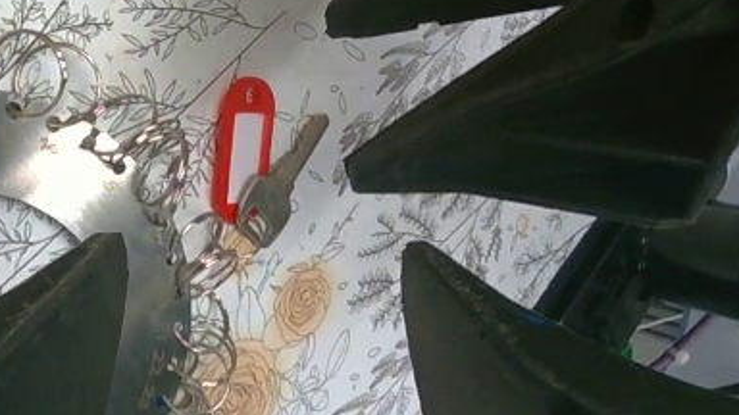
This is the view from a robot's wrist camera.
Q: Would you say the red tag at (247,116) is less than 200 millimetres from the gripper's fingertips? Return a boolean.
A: true
